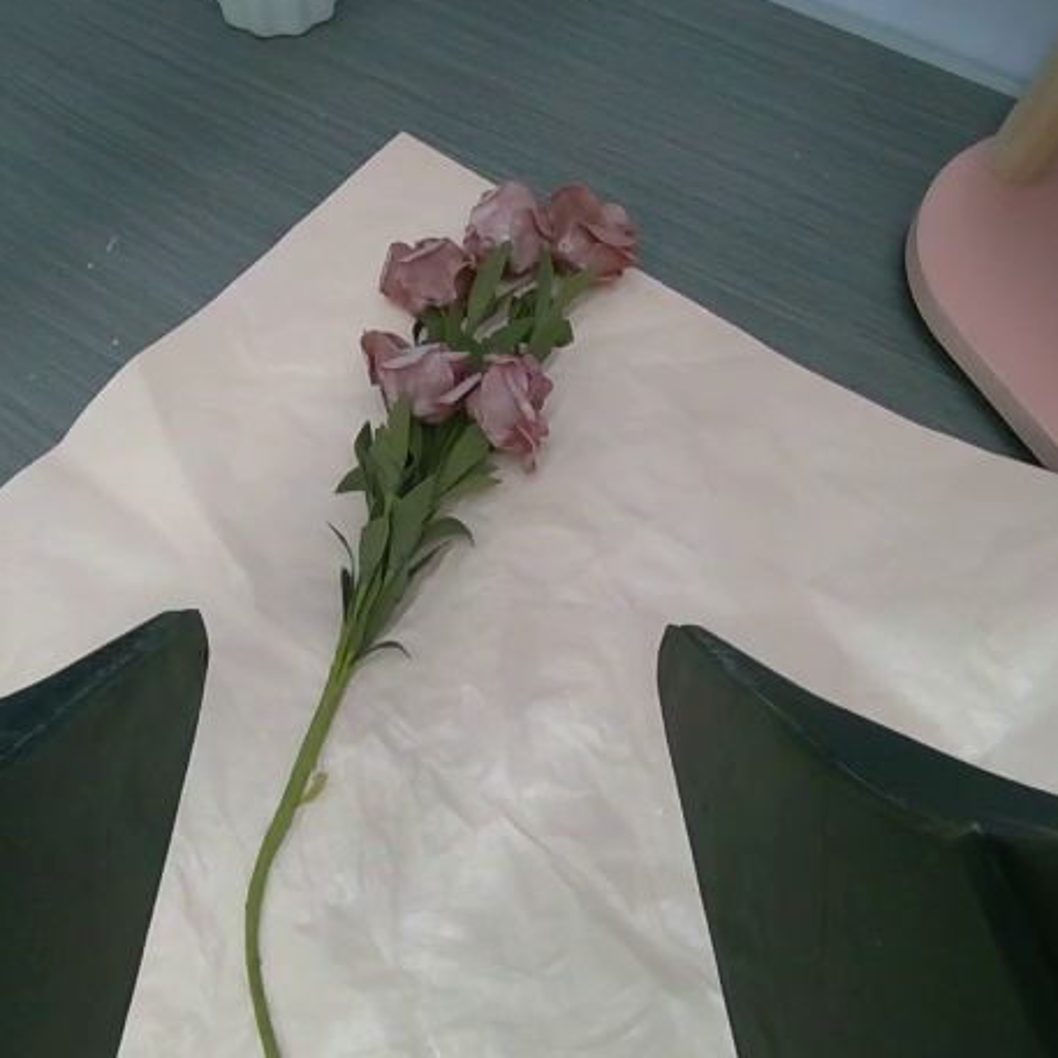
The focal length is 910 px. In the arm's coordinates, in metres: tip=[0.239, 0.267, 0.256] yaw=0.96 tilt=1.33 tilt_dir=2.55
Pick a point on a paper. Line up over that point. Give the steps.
Paper: pixel (482, 910)
Spot straight below the gripper: (474, 844)
Error right in the image: about 0.002 m
Error up in the image: about -0.024 m
Image right, in the arm's axes = (cos(yaw), sin(yaw)) = (cos(0.96), sin(0.96)) = (0.574, 0.819)
Image up, in the arm's axes = (-sin(yaw), cos(yaw)) = (-0.819, 0.574)
Move = error right * image right + error up * image up = 0.002 * (0.574, 0.819) + (-0.024) * (-0.819, 0.574) = (0.021, -0.012) m
Goal = tip + move = (0.239, 0.267) + (0.021, -0.012) = (0.260, 0.255) m
Length of the move = sqrt(0.021^2 + (-0.012)^2) = 0.024 m
Already lined up (within 0.02 m)? 0.024 >= 0.02, so no
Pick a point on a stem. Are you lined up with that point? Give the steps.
Stem: pixel (343, 665)
Spot straight below the gripper: (474, 844)
Error right in the image: about -0.054 m
Error up in the image: about 0.071 m
Image right, in the arm's axes = (cos(yaw), sin(yaw)) = (cos(0.96), sin(0.96)) = (0.574, 0.819)
Image up, in the arm's axes = (-sin(yaw), cos(yaw)) = (-0.819, 0.574)
Move = error right * image right + error up * image up = -0.054 * (0.574, 0.819) + 0.071 * (-0.819, 0.574) = (-0.089, -0.003) m
Goal = tip + move = (0.239, 0.267) + (-0.089, -0.003) = (0.150, 0.264) m
Length of the move = sqrt((-0.089)^2 + (-0.003)^2) = 0.089 m
Lined up (within 0.02 m)? 0.089 >= 0.02, so no
